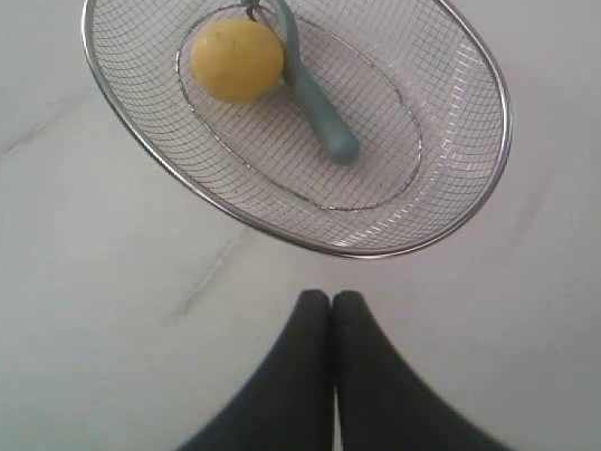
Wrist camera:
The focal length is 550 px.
<question>i need the depth for the spot at (270, 114)
No need to be exact.</question>
<answer>41 centimetres</answer>
<question>At what distance from the camera does the spot at (0, 176) appear? No need to be exact.</question>
<answer>40 centimetres</answer>
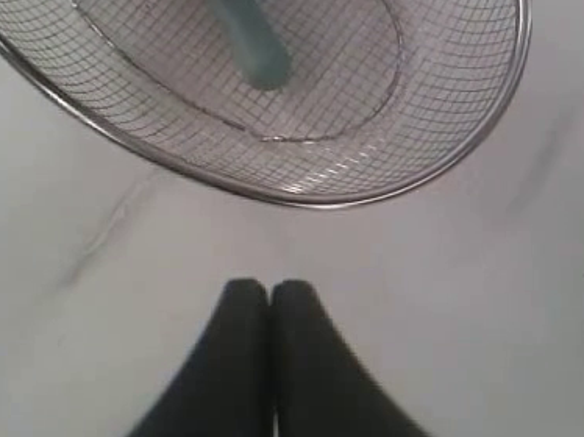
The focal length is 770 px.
<question>i need the depth for the spot at (177, 345)
No need to be exact.</question>
<answer>37 centimetres</answer>
<question>At what distance from the camera does the spot at (547, 198) appear? No need to be exact.</question>
<answer>39 centimetres</answer>
